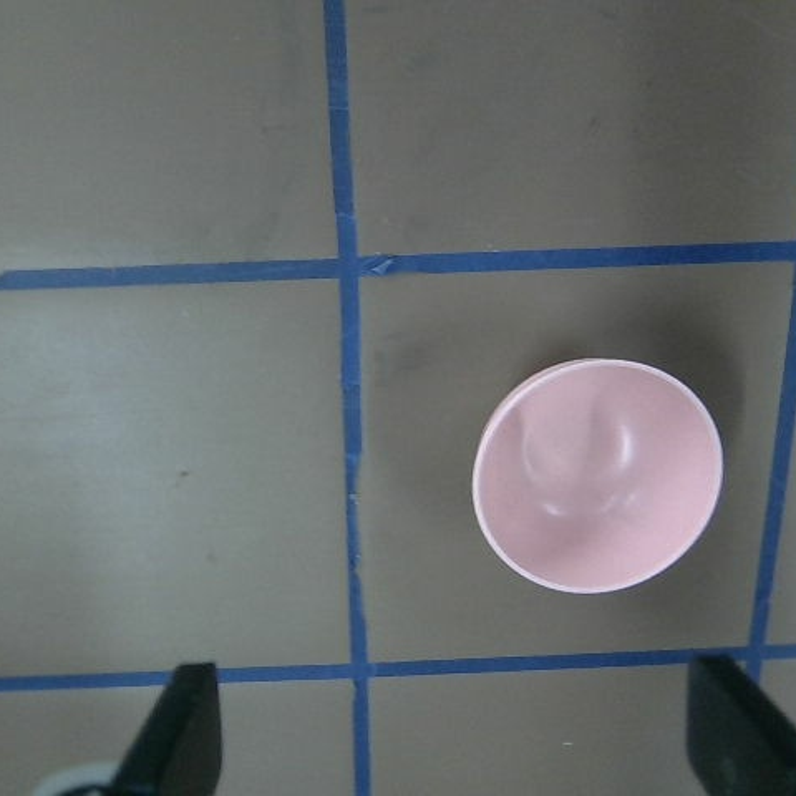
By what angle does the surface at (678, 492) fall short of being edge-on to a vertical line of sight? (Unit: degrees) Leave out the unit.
23
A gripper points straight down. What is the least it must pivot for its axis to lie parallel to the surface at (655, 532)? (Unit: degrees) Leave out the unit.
22
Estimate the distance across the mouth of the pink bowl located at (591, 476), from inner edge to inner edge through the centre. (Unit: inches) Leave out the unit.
4.5
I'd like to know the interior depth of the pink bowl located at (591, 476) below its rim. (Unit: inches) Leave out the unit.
2.0
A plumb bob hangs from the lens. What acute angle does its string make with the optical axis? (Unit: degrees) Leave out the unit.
16
